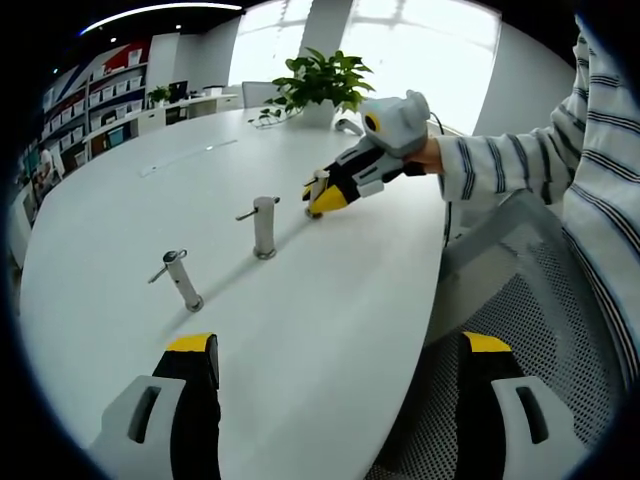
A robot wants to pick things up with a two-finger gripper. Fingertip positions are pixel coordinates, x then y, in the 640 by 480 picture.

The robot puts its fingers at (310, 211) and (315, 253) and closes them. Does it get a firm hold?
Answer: No

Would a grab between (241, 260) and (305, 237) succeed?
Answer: No

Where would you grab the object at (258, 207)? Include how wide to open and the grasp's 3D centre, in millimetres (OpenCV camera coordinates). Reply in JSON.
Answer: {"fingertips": [[236, 223], [291, 237]], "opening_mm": 61, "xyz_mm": [-70, -15, 200]}

